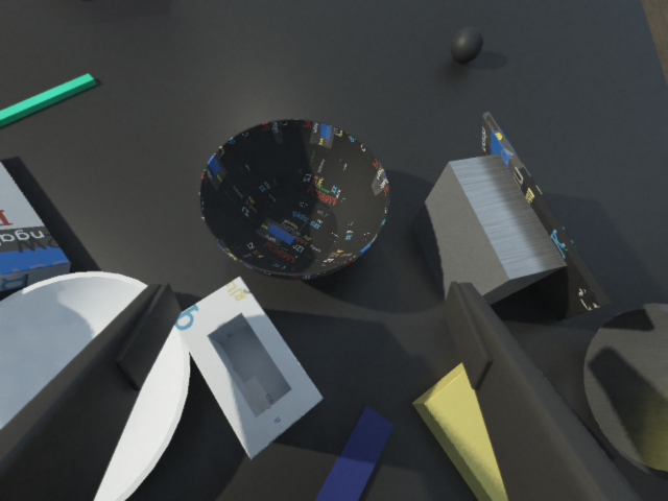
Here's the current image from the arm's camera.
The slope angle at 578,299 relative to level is 60°.
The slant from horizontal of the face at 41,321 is 38°.
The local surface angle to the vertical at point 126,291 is 38°.
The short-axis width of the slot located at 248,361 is 1.8 cm.
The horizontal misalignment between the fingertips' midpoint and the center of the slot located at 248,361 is 3.5 cm.
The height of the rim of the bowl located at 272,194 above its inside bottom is 4.7 cm.
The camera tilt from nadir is 26°.
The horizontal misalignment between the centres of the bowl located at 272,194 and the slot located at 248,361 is 10.2 cm.
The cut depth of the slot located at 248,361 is 2.4 cm.
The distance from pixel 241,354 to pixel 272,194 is 12.3 cm.
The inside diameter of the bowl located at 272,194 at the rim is 11.2 cm.
